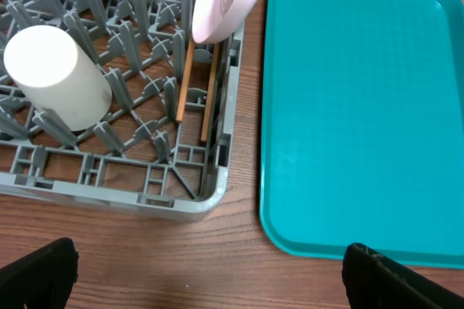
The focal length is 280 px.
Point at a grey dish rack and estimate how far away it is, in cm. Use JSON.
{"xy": [160, 180], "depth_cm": 31.3}
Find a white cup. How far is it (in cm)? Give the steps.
Location: (51, 73)
Edges: (31, 102), (84, 52)
Span in the image = √((84 - 31)² + (102 - 52)²) = 73 px
Actual span ≈ 6.2 cm
Distance = focal length · actual span / span in the image = 280 · 6.2 / 73 = 23.8 cm
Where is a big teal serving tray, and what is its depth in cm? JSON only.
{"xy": [365, 120], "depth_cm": 37.0}
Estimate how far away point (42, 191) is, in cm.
21.5
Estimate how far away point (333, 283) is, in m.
0.319
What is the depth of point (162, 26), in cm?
36.6
